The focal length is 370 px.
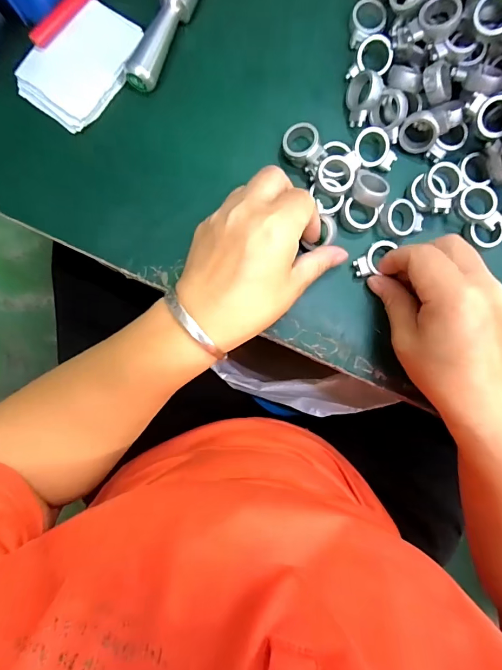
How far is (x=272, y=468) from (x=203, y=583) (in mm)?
148

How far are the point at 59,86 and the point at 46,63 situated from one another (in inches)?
0.69

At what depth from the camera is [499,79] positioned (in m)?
0.25

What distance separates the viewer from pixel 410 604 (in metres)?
0.19

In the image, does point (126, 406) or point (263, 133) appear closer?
point (126, 406)

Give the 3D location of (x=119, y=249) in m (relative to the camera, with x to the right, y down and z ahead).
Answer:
(-0.096, -0.062, 0.273)

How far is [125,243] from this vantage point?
274mm

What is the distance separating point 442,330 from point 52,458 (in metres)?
0.25

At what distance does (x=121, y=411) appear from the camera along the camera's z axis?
0.787 ft

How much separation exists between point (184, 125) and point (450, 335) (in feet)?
0.77

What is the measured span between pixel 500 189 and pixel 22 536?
0.39 m

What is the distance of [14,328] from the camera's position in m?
1.01

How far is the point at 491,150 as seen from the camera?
261mm

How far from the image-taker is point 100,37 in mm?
262

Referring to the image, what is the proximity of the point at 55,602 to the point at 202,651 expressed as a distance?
0.06 m

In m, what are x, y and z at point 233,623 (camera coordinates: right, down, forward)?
(-0.008, 0.124, 0.161)

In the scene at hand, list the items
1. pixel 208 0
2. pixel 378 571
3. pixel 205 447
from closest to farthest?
pixel 378 571 < pixel 208 0 < pixel 205 447

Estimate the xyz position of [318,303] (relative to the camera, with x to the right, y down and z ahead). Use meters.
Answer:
(0.050, -0.023, 0.277)

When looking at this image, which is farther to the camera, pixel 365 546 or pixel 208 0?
pixel 208 0

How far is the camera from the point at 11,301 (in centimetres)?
99.2

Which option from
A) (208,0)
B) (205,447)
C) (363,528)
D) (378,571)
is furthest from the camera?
(205,447)

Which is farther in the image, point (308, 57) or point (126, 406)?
point (308, 57)

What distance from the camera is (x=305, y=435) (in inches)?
14.57
